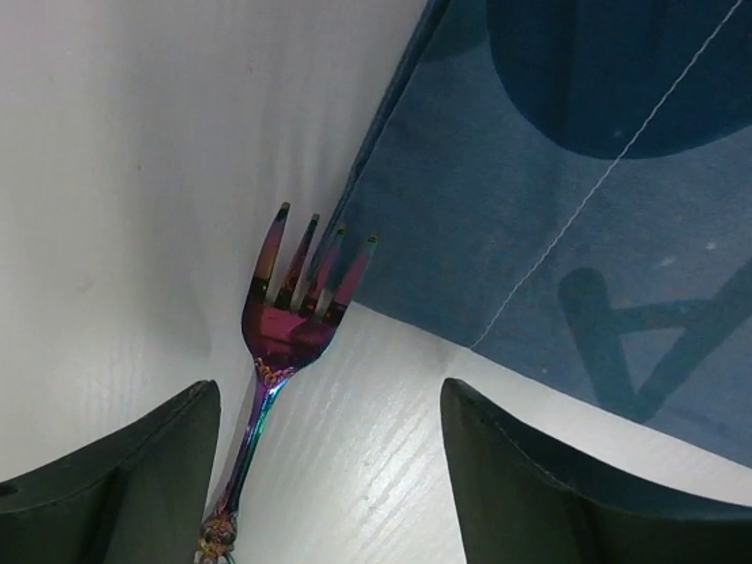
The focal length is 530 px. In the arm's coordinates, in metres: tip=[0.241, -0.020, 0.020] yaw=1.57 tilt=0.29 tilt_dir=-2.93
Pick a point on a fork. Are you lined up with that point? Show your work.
Fork: pixel (288, 331)
Where the gripper would land: (330, 368)
Gap right in the image ~ -0.012 m
Gap up in the image ~ 0.016 m
Image right, in the arm's axes = (cos(yaw), sin(yaw)) = (cos(1.57), sin(1.57)) = (0.001, 1.000)
Image up, in the arm's axes = (-sin(yaw), cos(yaw)) = (-1.000, 0.001)
Move = gap right * image right + gap up * image up = -0.012 * (0.001, 1.000) + 0.016 * (-1.000, 0.001) = (-0.016, -0.012) m
Goal = tip + move = (0.241, -0.020) + (-0.016, -0.012) = (0.225, -0.032) m
Distance to move = sqrt((-0.016)**2 + (-0.012)**2) = 0.02000 m
Lined up (within 0.02 m)? 0.02000 >= 0.02, so no
